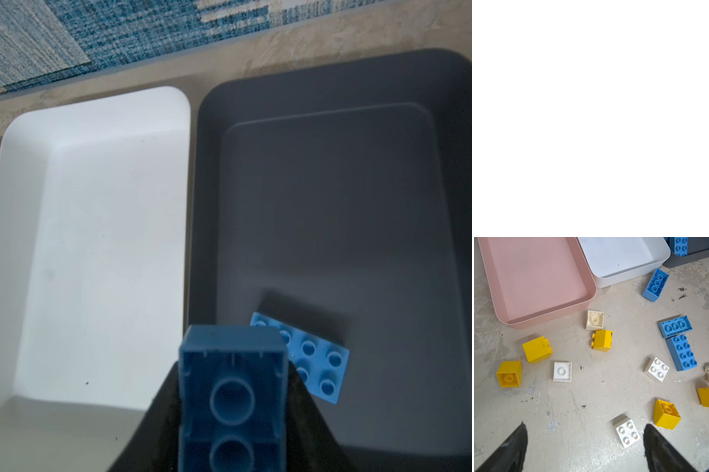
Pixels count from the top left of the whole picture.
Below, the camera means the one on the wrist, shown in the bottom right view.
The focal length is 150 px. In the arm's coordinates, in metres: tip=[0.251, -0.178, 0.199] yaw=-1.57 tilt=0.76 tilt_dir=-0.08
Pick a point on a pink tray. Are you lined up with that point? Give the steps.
Pink tray: at (529, 272)
Where the gripper would land if lowered straight down: (575, 406)
Offset right in the image ~ -0.102 m
Offset up in the image ~ 0.255 m
Image right, in the arm's axes = (cos(yaw), sin(yaw)) = (cos(-1.57), sin(-1.57)) = (0.001, -1.000)
Image up, in the arm's axes = (-sin(yaw), cos(yaw)) = (1.000, 0.001)
Move = offset right * image right + offset up * image up = -0.102 * (0.001, -1.000) + 0.255 * (1.000, 0.001) = (0.255, 0.102) m
Target = tip + move = (0.251, -0.178) + (0.255, 0.102) = (0.506, -0.076) m
Distance to move = sqrt(0.255**2 + 0.102**2) = 0.275 m
Lined up (within 0.02 m)? 0.275 >= 0.02, so no
